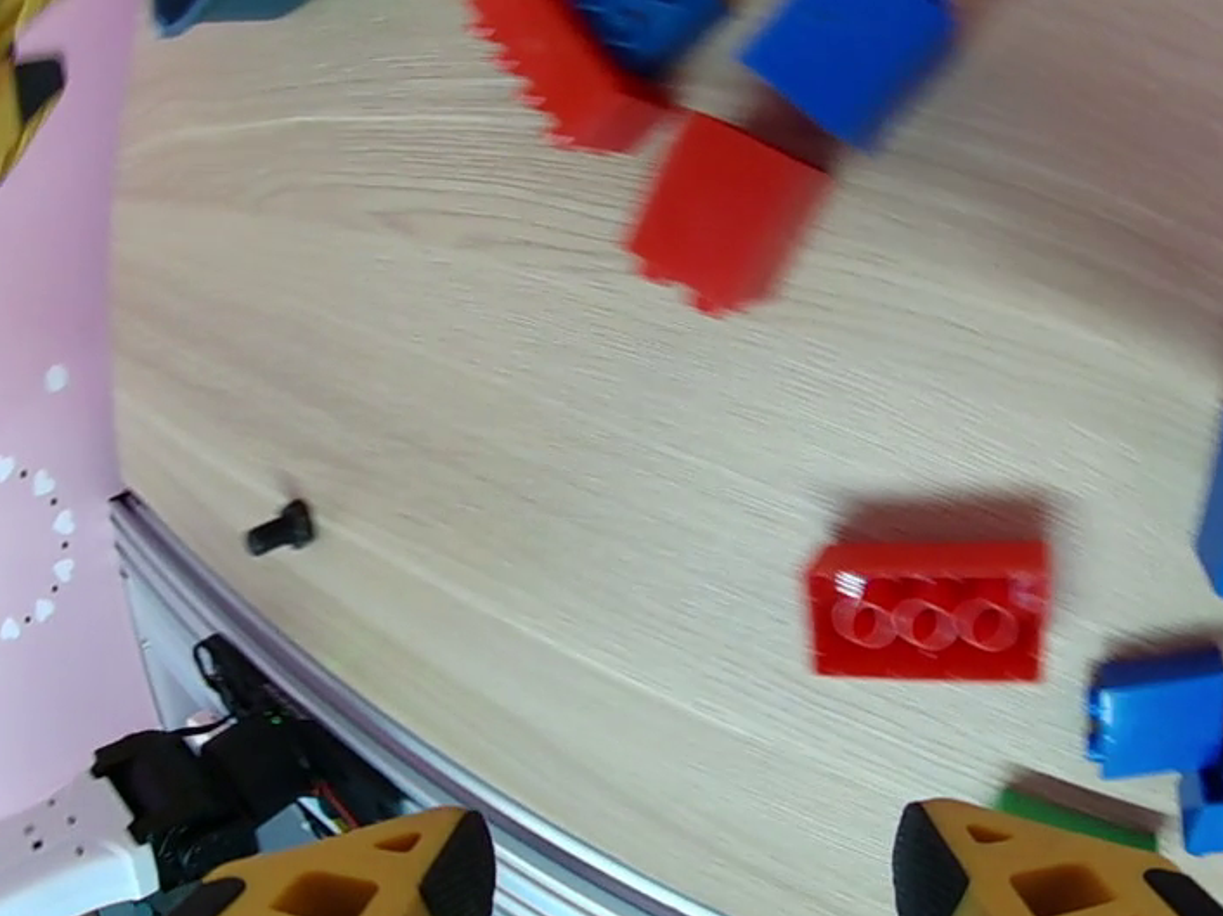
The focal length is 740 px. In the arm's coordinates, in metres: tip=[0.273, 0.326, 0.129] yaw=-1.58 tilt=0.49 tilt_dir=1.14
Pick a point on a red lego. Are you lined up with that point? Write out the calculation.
Red lego: pixel (898, 612)
Spot straight below the gripper: (870, 578)
Offset right in the image ≈ 0.008 m
Offset up in the image ≈ -0.008 m
Image right, in the arm's axes = (cos(yaw), sin(yaw)) = (cos(-1.58), sin(-1.58)) = (-0.009, -1.000)
Image up, in the arm's axes = (-sin(yaw), cos(yaw)) = (1.000, -0.009)
Move = offset right × image right + offset up × image up = 0.008 × (-0.009, -1.000) + (-0.008) × (1.000, -0.009) = (-0.008, -0.008) m
New position = tip + move = (0.273, 0.326) + (-0.008, -0.008) = (0.265, 0.318) m
Length of the move = √((-0.008)² + (-0.008)²) = 0.011 m
Lined up (within 0.02 m)? 0.011 < 0.02, so yes
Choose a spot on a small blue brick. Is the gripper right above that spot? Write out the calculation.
Small blue brick: pixel (648, 9)
Spot straight below the gripper: (870, 578)
Offset right in the image ≈ -0.058 m
Offset up in the image ≈ 0.146 m
Image right, in the arm's axes = (cos(yaw), sin(yaw)) = (cos(-1.58), sin(-1.58)) = (-0.009, -1.000)
Image up, in the arm's axes = (-sin(yaw), cos(yaw)) = (1.000, -0.009)
Move = offset right × image right + offset up × image up = -0.058 × (-0.009, -1.000) + 0.146 × (1.000, -0.009) = (0.147, 0.057) m
New position = tip + move = (0.273, 0.326) + (0.147, 0.057) = (0.420, 0.383) m
Length of the move = √(0.147² + 0.057²) = 0.158 m
Lined up (within 0.02 m)? 0.158 ≥ 0.02, so no
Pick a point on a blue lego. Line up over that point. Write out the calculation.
Blue lego: pixel (860, 33)
Spot straight below the gripper: (870, 578)
Offset right in the image ≈ -0.001 m
Offset up in the image ≈ 0.128 m
Image right, in the arm's axes = (cos(yaw), sin(yaw)) = (cos(-1.58), sin(-1.58)) = (-0.009, -1.000)
Image up, in the arm's axes = (-sin(yaw), cos(yaw)) = (1.000, -0.009)
Move = offset right × image right + offset up × image up = -0.001 × (-0.009, -1.000) + 0.128 × (1.000, -0.009) = (0.128, 0.000) m
New position = tip + move = (0.273, 0.326) + (0.128, 0.000) = (0.401, 0.326) m
Length of the move = √(0.128² + 0.000²) = 0.128 m
Lined up to begin with (within 0.02 m)? 0.128 ≥ 0.02, so no
